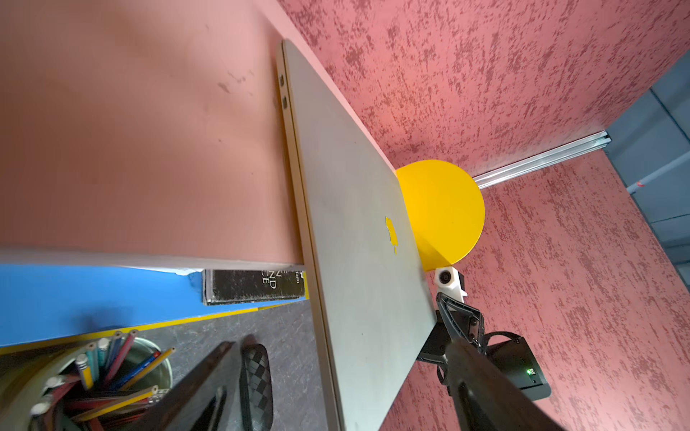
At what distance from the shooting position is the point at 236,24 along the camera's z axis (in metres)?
0.130

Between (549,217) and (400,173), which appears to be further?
(549,217)

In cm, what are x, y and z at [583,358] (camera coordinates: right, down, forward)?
(62.8, 35.5, 63.1)

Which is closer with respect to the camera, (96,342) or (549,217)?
(96,342)

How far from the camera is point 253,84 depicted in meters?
0.127

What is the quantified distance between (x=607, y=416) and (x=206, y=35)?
1016 mm

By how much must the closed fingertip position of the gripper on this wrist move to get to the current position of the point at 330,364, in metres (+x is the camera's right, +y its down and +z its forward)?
(-0.005, 0.008, 0.006)

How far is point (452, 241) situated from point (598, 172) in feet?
2.024

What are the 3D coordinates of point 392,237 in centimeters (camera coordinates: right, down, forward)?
(5.3, 2.3, 25.4)

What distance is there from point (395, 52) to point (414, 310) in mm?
302

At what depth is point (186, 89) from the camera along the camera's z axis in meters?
0.090

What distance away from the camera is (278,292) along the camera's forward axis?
45.0cm

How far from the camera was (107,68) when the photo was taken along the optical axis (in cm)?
6.8

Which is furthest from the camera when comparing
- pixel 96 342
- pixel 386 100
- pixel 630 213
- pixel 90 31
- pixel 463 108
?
pixel 630 213

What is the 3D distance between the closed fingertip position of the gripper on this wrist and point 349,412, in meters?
0.027

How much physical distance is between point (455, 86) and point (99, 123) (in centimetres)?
45.1

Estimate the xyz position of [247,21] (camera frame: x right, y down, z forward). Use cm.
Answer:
(-5.5, -10.5, 14.1)

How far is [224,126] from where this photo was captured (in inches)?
3.97

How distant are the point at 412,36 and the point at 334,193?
0.264 meters

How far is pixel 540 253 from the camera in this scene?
715mm

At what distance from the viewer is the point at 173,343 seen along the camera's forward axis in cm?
42.2

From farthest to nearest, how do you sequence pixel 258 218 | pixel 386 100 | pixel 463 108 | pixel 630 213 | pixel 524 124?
1. pixel 630 213
2. pixel 524 124
3. pixel 463 108
4. pixel 386 100
5. pixel 258 218

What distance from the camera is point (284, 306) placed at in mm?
691

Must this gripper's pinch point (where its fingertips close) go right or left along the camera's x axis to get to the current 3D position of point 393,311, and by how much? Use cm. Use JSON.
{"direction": "right", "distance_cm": 4.0}

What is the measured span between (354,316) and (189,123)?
110 millimetres

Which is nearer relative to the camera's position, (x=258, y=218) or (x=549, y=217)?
(x=258, y=218)

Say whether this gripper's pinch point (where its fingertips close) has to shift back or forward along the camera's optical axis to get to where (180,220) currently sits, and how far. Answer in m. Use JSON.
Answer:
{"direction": "back", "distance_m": 0.022}
